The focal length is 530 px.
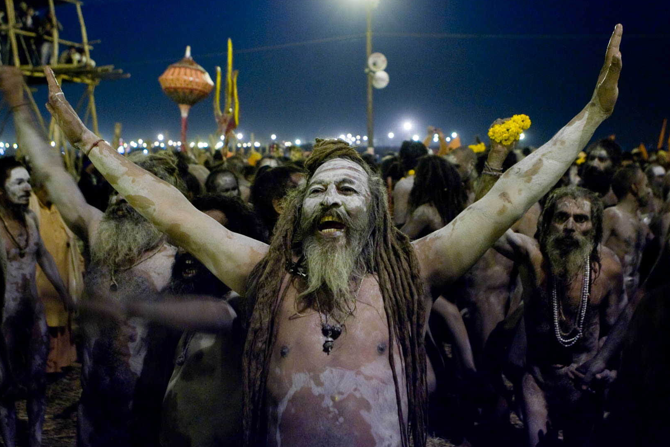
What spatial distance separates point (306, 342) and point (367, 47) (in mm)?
16874

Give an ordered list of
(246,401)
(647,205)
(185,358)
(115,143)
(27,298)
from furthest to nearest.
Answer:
1. (115,143)
2. (647,205)
3. (27,298)
4. (185,358)
5. (246,401)

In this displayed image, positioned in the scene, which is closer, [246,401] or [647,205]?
[246,401]

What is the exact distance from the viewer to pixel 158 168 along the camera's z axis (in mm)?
3358

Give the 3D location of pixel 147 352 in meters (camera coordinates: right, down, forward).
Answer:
(-1.08, 0.75, 3.10)

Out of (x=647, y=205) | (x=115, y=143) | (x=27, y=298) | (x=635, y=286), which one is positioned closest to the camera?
(x=27, y=298)

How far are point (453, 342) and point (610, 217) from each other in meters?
2.07

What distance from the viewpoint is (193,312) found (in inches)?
89.0

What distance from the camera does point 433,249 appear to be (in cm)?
227

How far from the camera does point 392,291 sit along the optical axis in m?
2.22

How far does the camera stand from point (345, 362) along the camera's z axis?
2.09 metres

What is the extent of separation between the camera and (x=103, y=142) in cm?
241

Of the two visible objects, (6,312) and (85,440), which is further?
(6,312)

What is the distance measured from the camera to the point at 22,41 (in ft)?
42.2

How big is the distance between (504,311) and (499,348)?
86cm

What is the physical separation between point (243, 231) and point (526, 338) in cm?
203

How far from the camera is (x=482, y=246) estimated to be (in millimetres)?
2183

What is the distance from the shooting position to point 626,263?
522 centimetres

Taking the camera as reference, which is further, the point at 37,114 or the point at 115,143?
the point at 115,143

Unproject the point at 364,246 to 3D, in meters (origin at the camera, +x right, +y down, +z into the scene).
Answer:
(0.13, 0.10, 2.33)

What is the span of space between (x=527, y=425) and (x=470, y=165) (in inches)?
181

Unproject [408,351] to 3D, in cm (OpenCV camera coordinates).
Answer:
(30, 53, 218)

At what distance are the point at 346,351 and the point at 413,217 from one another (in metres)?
3.10
